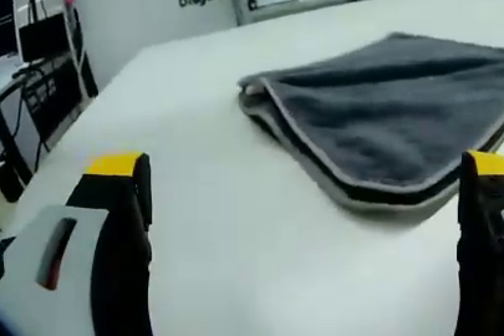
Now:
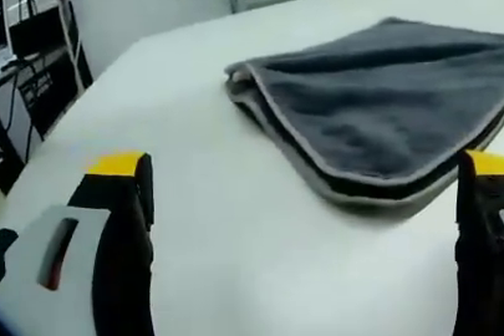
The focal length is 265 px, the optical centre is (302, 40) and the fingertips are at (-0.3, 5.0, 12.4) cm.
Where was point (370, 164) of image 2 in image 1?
[385, 173]
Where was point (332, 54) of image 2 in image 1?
[338, 69]
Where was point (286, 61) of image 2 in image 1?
[296, 76]
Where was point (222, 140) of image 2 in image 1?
[234, 151]
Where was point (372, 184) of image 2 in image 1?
[388, 191]
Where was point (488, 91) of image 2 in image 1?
[493, 103]
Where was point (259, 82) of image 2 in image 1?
[274, 96]
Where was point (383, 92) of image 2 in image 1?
[393, 105]
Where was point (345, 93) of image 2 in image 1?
[352, 107]
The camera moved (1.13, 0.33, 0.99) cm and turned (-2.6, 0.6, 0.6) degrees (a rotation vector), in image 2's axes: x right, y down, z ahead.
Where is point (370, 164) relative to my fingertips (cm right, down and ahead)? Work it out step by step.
Match in image 1: (385, 173)
Lens distortion: too large to triangulate
Depth by eye ≈ 16.0 cm
Right of the camera ≈ 4.5 cm
Down from the camera ≈ 8.3 cm
Offset = (right, down, depth) − fingertips = (4.5, 8.3, 16.0) − (-0.3, 5.0, 12.4) = (4.8, 3.3, 3.6) cm
Between the fingers? no
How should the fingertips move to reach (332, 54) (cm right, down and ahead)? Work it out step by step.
Match in image 1: (338, 69)
Lens distortion: small
With the camera's turn undone = (338, 69) rotated by (2.6, -0.6, -0.6) degrees = (335, 56)
Shift in x = 335 − 332 = 3 px, too small to triangulate
Depth by eye ≈ 35.5 cm
Right of the camera = (x − centre x) × depth ÷ focal length = (332 − 302) × 35.5 ÷ 265 = 4.0 cm
Down from the camera = (y − centre y) × depth ÷ focal length = (54 − 40) × 35.5 ÷ 265 = 1.9 cm
Offset = (right, down, depth) − fingertips = (4.0, 1.9, 35.5) − (-0.3, 5.0, 12.4) = (4.3, -3.1, 23.1) cm
Between the fingers? no
